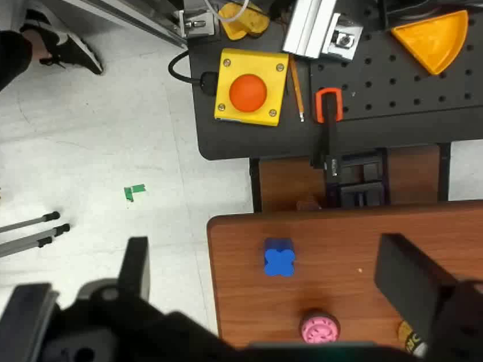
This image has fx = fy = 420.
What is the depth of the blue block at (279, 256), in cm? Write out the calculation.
Real size ~ 4.7 cm
Opposite edges: (279, 238), (279, 275)
Size in pixels = 275 - 238 = 37 px
Distance = focal length * real size / size in pixels = 420 * 4.7 / 37 = 53.4 cm
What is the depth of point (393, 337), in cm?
56.6
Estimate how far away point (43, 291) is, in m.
0.111
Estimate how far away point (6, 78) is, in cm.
93.4
